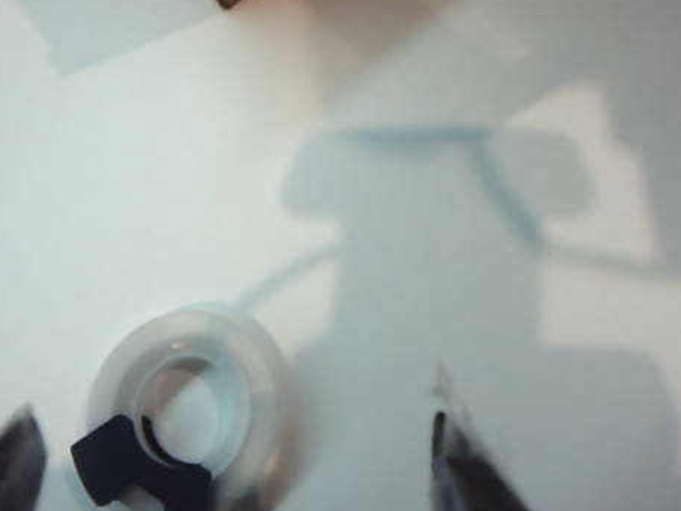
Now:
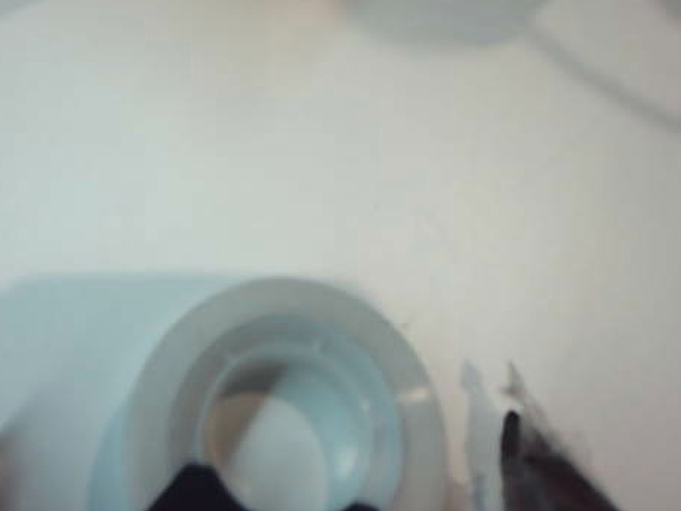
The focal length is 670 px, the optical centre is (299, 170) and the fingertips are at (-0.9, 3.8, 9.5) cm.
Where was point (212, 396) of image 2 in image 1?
[154, 372]
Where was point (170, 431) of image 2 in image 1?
[119, 392]
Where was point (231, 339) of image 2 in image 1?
[168, 343]
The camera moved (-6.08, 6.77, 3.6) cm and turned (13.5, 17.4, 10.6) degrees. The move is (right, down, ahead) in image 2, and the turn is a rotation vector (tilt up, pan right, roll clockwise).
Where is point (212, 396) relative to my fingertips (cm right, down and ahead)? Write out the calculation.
Same point in image 1: (154, 372)
Lens distortion: small
With the camera's turn undone = (154, 372) rotated by (-13.5, -17.4, -10.6) degrees = (-46, 653)
Disparity in x = -46 - 212 = -258 px
Pixels from centre = -46 - 299 = -345 px
Depth = (focal length · move right - pixels from centre · move ahead) / disparity = (670 · (-6.08) - (-345) · 3.6) / (-258) = (-4073.6 - (-1242)) / (-258) = -2831.6 / (-258) = 11.0 cm
Right of the camera = (x - centre x) · depth / focal length = (212 - 299) · 11.0 / 670 = -1.4 cm
Down from the camera = (y - centre y) · depth / focal length = (396 - 170) · 11.0 / 670 = 3.7 cm
From the fingertips = (right, down, depth) - fingertips = (-1.4, 3.7, 11.0) - (-0.9, 3.8, 9.5) = (-0.5, -0.1, 1.5) cm
Would the fingertips close on that exact spot? maybe
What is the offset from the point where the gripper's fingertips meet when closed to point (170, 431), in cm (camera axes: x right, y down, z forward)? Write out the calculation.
Same point in image 1: (119, 392)
Lens distortion: small
With the camera's turn undone = (119, 392) rotated by (-13.5, -17.4, -10.6) degrees = (-93, 698)
Disparity in y = 698 - 431 = 267 px
Pixels from centre = 698 - 170 = 528 px
Depth = (focal length · move down - pixels from centre · move ahead) / disparity = (670 · 6.77 - 528 · 3.6) / 267 = (4535.9 - 1900.8) / 267 = 2635.1 / 267 = 9.9 cm
Right of the camera = (x - centre x) · depth / focal length = (170 - 299) · 9.9 / 670 = -1.9 cm
Down from the camera = (y - centre y) · depth / focal length = (431 - 170) · 9.9 / 670 = 3.9 cm
From the fingertips = (right, down, depth) - fingertips = (-1.9, 3.9, 9.9) - (-0.9, 3.8, 9.5) = (-1.0, 0.1, 0.4) cm
Would the fingertips close on that exact spot? yes
